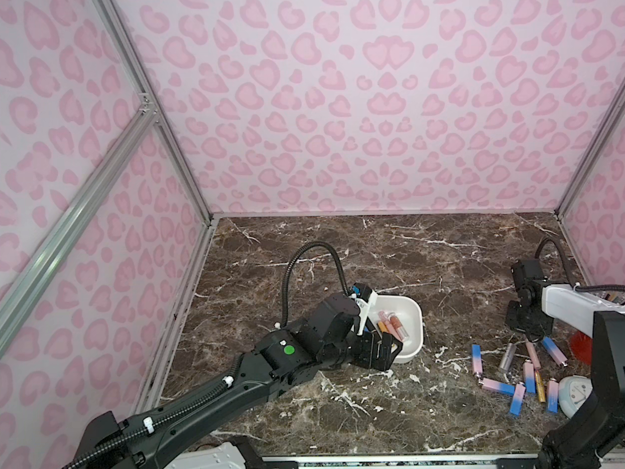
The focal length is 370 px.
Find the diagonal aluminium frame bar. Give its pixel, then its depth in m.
(74, 216), 0.688 m
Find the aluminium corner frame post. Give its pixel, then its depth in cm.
(131, 53), 85.0 cm
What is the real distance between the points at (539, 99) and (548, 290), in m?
0.566
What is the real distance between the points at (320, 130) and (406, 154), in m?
0.260
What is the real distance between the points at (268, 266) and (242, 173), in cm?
30.2
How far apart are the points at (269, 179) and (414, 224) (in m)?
0.481
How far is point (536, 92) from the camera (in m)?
0.970
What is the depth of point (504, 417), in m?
0.833
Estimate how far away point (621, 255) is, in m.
1.012
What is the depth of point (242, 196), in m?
1.226
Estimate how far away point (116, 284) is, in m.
0.854
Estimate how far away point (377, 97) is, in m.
0.980
